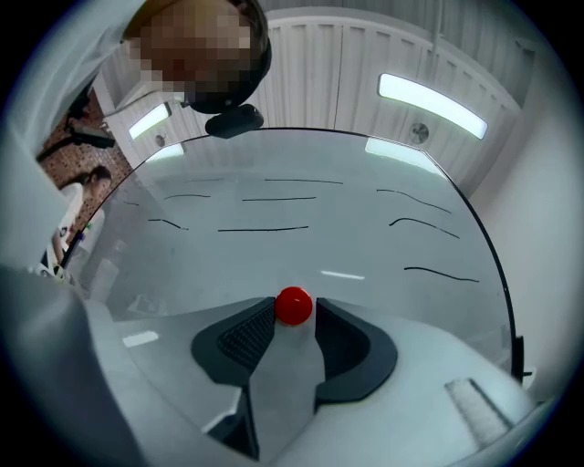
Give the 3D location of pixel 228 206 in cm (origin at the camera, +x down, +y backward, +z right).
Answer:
(-3.5, -18.3, -9.3)

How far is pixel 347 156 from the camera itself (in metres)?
0.27

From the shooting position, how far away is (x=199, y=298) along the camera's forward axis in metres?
0.11

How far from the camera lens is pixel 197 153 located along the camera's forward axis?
339 millimetres

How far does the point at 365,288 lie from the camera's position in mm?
113

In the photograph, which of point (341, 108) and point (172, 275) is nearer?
point (172, 275)

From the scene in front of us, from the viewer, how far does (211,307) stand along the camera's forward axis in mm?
106

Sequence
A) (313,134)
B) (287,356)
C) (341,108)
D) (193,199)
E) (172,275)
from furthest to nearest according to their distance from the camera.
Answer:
1. (341,108)
2. (313,134)
3. (193,199)
4. (172,275)
5. (287,356)

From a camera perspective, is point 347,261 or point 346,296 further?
point 347,261

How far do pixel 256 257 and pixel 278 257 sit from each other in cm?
2.2

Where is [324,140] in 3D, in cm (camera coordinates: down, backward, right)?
(-25.0, -33.4, 8.2)

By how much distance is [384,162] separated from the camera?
10.16 inches

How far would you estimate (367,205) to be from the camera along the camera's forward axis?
17.6cm

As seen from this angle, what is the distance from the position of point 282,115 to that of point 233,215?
1675 millimetres

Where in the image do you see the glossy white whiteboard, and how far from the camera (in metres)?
(301, 182), 0.210 metres

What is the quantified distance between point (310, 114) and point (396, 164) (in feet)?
4.74

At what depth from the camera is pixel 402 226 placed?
153 mm

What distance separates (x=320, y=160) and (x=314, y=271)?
222mm
